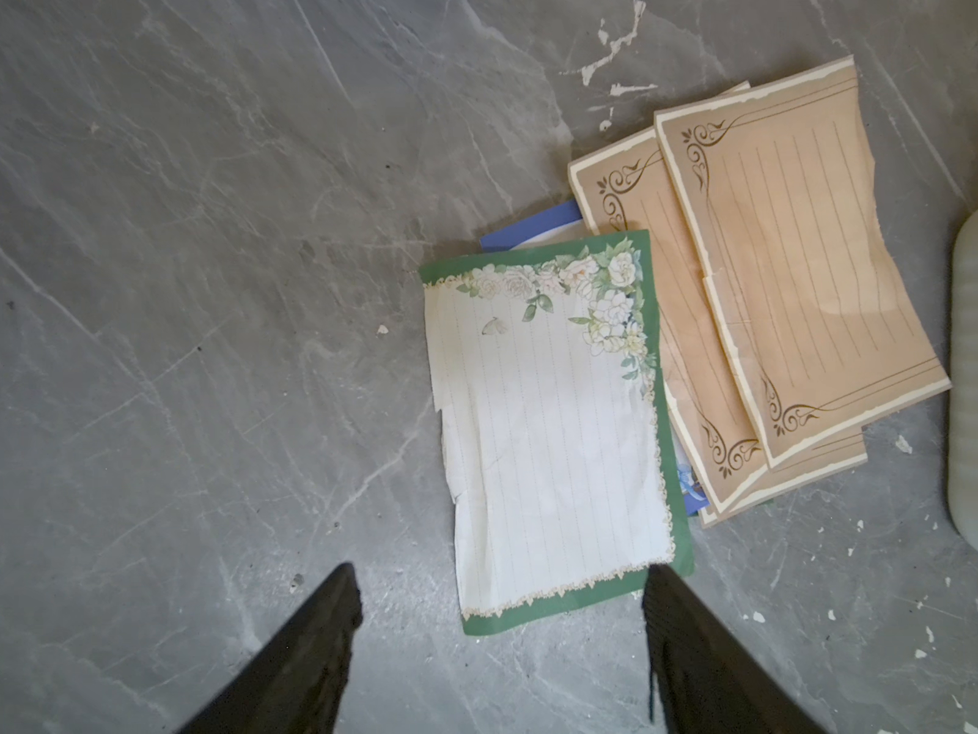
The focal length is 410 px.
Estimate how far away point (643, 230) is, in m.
0.204
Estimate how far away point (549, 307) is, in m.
0.206
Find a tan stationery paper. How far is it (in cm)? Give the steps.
Pixel: (829, 353)
Edges: (752, 88), (853, 427)
Size in pixels = sqrt((853 - 752)^2 + (427 - 88)^2) = 354 px
Real size: about 18.4 cm
Depth = focal length * real size / size in pixels = 410 * 18.4 / 354 = 21.3 cm
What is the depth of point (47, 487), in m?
0.162
